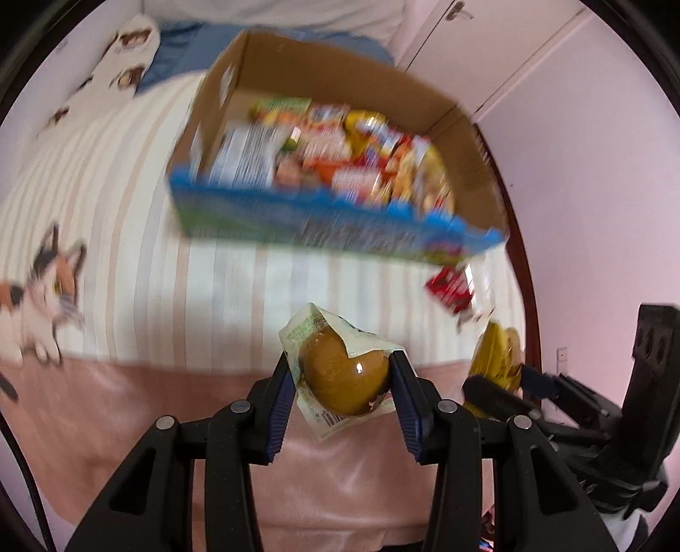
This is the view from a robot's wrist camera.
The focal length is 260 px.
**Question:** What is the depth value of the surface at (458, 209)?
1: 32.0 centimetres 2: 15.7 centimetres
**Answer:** 1

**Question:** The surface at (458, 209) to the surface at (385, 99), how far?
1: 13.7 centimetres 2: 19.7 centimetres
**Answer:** 2

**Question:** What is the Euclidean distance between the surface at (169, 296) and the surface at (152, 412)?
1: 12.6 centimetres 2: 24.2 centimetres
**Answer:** 1

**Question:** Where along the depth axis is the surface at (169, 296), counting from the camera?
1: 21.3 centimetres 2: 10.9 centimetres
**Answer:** 1

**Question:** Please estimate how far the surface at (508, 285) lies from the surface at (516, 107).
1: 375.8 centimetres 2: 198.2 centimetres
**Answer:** 2

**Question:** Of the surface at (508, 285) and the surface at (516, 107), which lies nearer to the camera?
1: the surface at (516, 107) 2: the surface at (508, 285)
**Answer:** 2

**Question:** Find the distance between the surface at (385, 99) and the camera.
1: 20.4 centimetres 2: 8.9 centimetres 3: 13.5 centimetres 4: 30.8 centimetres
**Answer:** 4

